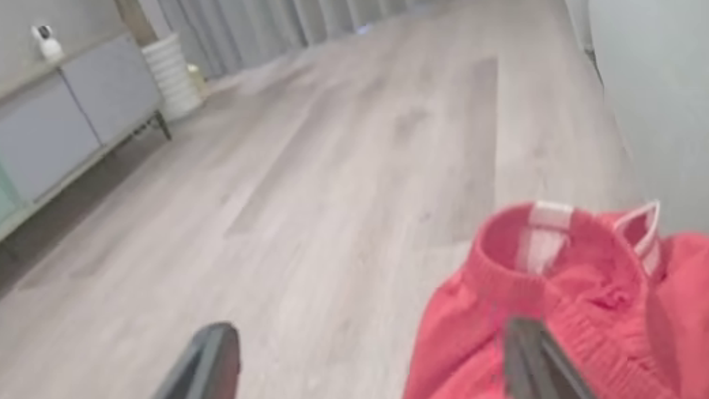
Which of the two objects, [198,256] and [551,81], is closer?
[198,256]

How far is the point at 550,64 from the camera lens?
203.4cm

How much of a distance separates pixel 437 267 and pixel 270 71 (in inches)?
100.93

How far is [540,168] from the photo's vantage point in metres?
1.445

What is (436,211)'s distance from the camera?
1449mm

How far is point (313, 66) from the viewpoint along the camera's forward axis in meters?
3.321

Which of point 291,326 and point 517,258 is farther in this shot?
point 291,326

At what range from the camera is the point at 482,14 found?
2.992m

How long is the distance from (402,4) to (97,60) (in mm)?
1690

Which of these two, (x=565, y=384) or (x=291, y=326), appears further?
(x=291, y=326)

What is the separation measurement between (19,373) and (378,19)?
9.164 ft

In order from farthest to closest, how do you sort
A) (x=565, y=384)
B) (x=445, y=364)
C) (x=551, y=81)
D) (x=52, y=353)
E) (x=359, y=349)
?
(x=551, y=81) > (x=52, y=353) > (x=359, y=349) > (x=445, y=364) > (x=565, y=384)

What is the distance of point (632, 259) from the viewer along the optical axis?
29.3 centimetres

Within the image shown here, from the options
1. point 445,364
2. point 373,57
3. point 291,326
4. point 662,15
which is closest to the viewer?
point 445,364

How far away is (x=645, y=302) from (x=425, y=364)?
0.348 ft

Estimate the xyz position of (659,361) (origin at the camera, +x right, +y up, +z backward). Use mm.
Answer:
(125, -66, -263)

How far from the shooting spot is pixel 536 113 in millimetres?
1738

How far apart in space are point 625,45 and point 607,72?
199mm

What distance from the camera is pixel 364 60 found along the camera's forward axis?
9.892 ft

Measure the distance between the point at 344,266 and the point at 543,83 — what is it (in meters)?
0.890

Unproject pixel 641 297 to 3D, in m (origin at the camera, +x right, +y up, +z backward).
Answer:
(0.120, -0.041, -0.273)

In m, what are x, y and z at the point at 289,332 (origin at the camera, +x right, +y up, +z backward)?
(-0.122, -0.248, -1.223)

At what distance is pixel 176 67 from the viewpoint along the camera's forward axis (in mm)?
3284
